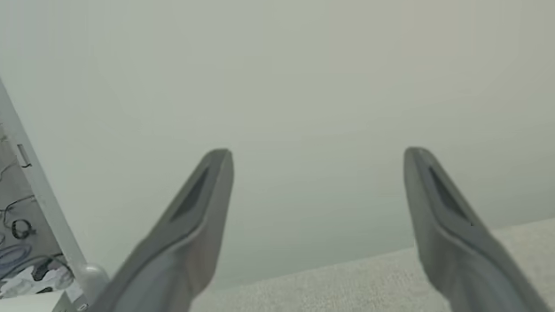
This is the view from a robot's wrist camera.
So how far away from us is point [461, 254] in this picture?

7.6 cm

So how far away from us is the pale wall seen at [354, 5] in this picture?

48.8 cm

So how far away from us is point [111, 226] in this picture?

64.3 cm

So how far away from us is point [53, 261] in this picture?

106.3 cm

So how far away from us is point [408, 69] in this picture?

52.1 cm

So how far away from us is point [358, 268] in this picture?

40.1 cm

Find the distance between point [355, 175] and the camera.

59.2 cm

